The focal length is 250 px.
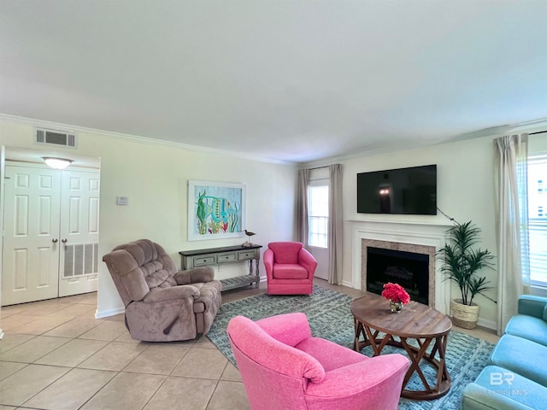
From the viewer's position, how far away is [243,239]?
4.75 meters

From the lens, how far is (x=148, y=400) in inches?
73.1

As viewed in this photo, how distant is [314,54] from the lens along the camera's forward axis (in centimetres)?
162

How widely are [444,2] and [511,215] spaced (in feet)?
9.19

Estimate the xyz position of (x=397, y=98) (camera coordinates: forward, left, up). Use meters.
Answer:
(2.28, -1.13, 0.97)

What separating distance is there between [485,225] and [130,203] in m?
4.78

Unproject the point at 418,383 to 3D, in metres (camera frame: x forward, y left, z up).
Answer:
(2.03, -1.18, -1.46)

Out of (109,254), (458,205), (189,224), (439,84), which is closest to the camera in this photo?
(439,84)

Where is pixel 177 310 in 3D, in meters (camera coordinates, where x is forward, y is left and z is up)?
(2.64, 1.02, -1.12)

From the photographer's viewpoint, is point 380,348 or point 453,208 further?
point 453,208

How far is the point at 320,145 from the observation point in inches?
157

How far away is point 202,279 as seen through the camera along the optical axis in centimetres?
347

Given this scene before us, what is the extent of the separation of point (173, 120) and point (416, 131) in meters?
3.05

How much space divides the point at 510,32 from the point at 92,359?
403 centimetres

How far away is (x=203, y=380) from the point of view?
209cm

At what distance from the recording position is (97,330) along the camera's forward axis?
2959 mm

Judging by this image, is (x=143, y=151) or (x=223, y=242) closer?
(x=143, y=151)

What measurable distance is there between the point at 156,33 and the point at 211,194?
303 centimetres

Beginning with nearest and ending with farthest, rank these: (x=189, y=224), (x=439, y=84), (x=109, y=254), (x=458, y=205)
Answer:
1. (x=439, y=84)
2. (x=109, y=254)
3. (x=458, y=205)
4. (x=189, y=224)

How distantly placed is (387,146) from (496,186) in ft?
4.97

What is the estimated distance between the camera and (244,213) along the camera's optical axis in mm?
4762

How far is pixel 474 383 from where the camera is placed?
4.41 feet

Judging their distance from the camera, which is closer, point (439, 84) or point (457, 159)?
point (439, 84)
